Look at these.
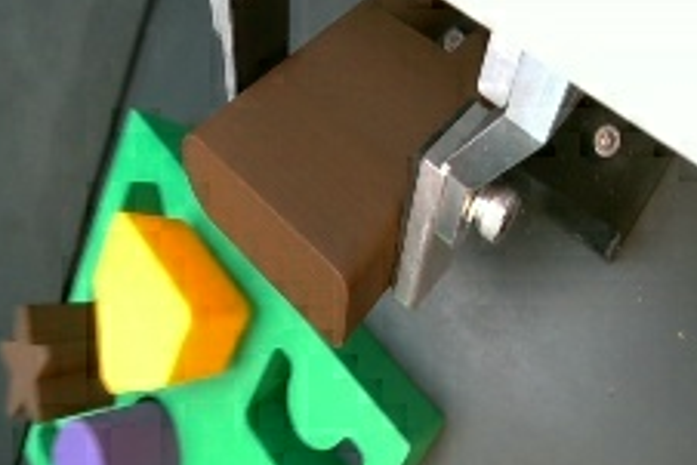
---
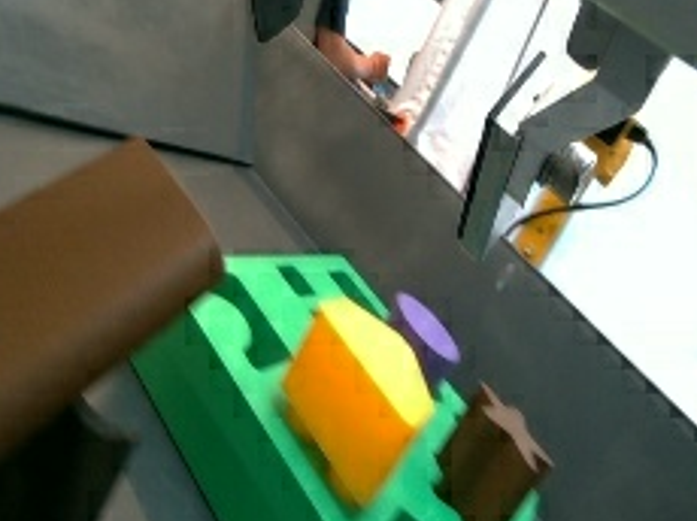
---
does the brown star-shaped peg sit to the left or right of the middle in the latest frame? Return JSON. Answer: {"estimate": "right"}
